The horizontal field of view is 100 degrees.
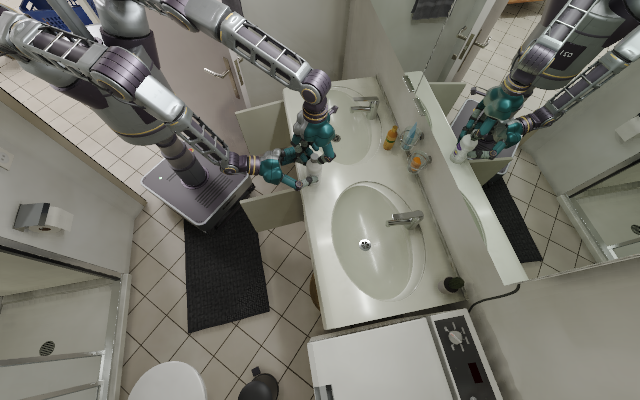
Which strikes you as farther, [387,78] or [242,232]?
[242,232]

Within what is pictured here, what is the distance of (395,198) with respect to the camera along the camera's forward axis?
1287mm

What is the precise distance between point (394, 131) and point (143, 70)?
0.99 meters

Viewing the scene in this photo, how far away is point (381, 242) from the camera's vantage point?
1301 millimetres

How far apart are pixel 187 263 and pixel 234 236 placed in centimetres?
37.6

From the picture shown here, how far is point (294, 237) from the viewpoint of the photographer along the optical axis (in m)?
2.10

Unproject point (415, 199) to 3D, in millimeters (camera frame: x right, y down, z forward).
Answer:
(449, -2, 1275)

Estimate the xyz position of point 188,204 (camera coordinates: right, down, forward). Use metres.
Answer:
(-0.923, 0.032, 1.902)

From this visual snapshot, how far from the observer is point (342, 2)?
1886mm

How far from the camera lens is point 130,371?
1.70 m

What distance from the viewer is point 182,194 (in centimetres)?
193.4

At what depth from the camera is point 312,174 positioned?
1.19m

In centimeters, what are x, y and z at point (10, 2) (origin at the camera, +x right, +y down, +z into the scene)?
(-381.2, -243.2, 333.7)

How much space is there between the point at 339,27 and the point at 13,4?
425.2 cm

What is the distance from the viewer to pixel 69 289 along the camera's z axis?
6.061ft

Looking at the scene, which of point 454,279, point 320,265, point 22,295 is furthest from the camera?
point 22,295

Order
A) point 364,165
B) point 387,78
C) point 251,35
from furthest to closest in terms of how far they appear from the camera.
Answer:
point 387,78, point 364,165, point 251,35

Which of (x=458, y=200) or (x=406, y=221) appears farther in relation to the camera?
(x=406, y=221)

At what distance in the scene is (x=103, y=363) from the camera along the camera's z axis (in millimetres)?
1644

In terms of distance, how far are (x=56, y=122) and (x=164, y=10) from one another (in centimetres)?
265.4

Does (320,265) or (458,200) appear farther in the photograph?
(320,265)

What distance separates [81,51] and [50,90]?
9.644ft

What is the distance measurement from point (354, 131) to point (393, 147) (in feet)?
0.91
